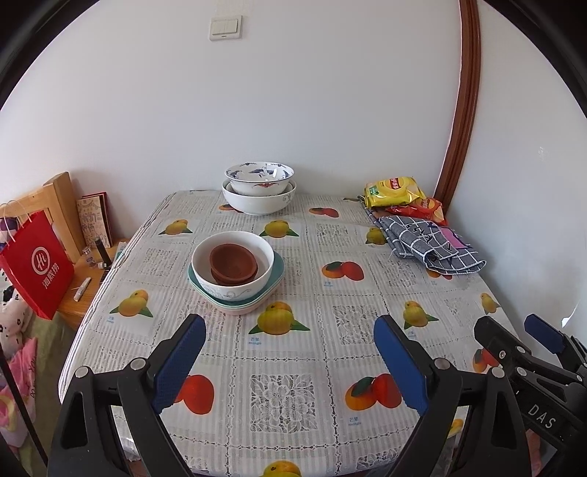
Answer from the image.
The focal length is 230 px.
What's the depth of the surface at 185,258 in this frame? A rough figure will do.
41 centimetres
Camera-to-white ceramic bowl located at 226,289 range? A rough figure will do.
28 centimetres
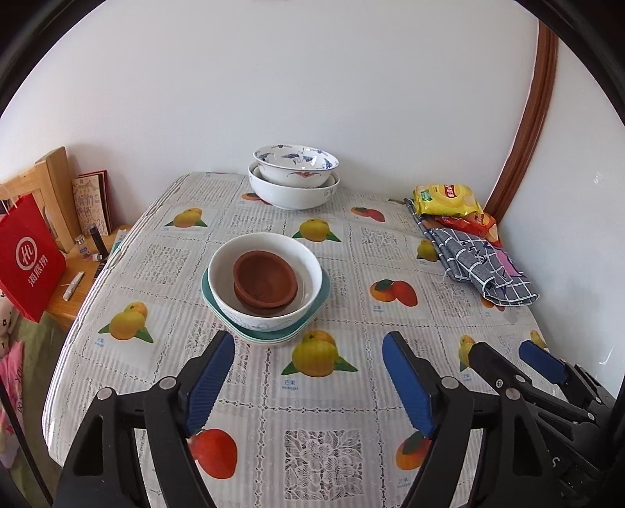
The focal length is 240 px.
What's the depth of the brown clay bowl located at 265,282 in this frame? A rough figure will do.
26 centimetres
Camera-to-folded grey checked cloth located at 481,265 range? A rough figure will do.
36 centimetres
